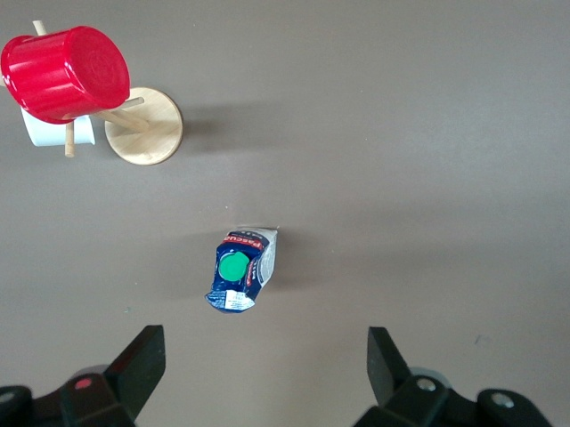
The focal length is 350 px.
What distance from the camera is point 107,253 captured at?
59.6 cm

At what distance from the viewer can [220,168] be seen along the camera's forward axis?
0.581 metres

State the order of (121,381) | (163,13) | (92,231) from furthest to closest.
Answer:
(92,231), (163,13), (121,381)

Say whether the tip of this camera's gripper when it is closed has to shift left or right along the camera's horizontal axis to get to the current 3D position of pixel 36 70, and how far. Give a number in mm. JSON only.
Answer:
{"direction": "left", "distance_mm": 190}

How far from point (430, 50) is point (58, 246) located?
71.3 centimetres

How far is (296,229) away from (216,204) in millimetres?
142

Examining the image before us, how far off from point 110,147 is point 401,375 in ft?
1.951

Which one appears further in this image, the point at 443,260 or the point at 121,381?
the point at 443,260

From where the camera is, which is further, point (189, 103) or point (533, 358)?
point (533, 358)

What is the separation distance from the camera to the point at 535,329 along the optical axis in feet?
2.022

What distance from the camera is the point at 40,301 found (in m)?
0.605

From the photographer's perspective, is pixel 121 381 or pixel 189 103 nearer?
pixel 121 381

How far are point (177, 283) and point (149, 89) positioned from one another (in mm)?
328

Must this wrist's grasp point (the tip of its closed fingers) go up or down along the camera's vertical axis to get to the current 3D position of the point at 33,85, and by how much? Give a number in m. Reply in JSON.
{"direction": "up", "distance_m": 0.169}

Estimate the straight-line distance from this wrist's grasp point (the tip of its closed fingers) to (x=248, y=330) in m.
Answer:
0.475

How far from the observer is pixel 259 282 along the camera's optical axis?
481mm

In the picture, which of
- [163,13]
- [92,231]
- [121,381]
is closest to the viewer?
[121,381]

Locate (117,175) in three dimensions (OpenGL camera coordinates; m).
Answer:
(-0.289, 0.071, -0.581)

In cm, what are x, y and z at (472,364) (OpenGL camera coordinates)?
(33.6, -26.8, -62.4)

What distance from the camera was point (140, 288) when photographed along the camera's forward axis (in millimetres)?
604

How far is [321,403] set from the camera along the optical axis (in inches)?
24.86

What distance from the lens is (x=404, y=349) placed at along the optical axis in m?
0.619

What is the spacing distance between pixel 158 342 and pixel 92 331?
573 mm

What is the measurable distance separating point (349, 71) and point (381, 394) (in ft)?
1.762

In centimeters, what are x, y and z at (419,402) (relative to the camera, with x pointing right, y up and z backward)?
(3.7, -5.3, -9.7)

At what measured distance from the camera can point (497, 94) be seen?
571mm

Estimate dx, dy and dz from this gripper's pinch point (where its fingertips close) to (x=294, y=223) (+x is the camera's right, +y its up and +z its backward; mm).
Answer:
(21, 51, -428)
